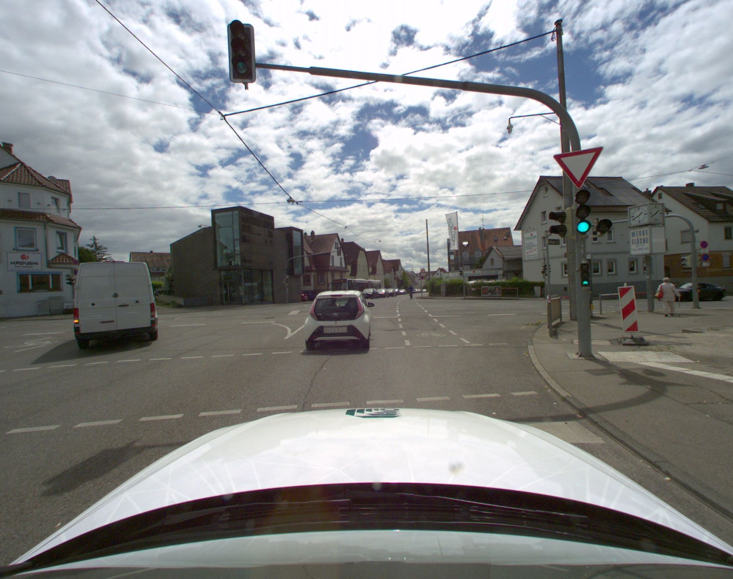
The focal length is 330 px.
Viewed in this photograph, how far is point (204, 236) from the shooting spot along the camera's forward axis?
34.4 metres

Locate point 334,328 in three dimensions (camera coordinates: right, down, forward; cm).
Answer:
(-75, 91, 782)

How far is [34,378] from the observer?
645cm

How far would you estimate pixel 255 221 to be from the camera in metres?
34.5

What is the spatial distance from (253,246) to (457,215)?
1047 inches

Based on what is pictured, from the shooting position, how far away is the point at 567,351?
698 cm

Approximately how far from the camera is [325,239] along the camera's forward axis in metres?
55.6

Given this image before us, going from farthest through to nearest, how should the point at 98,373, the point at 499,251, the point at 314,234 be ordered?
the point at 314,234
the point at 499,251
the point at 98,373

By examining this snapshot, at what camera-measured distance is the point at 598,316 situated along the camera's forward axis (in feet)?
47.9

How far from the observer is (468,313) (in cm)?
1789

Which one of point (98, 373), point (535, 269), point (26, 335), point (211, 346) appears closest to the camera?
point (98, 373)

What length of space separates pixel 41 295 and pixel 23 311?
1.55 meters

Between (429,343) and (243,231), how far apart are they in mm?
28425

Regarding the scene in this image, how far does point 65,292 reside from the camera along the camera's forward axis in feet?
88.5

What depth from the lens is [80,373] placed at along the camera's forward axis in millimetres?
6621

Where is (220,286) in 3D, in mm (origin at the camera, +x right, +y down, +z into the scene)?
(-15239, -323, 34259)

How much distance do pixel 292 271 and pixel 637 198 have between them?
127 ft

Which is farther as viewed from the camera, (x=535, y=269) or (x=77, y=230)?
(x=535, y=269)

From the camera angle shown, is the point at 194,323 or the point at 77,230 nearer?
the point at 194,323

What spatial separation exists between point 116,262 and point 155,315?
1.79 meters

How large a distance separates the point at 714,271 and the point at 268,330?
4474cm

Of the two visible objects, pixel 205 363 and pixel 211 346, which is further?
pixel 211 346

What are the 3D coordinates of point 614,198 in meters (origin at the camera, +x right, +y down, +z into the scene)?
(24.69, -8.90, 32.40)
